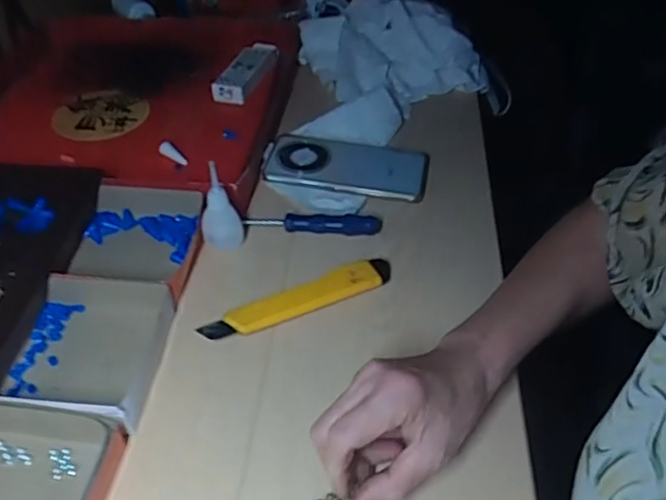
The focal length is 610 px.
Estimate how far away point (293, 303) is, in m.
0.508
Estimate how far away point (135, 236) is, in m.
0.532
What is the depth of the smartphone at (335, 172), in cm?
65.3
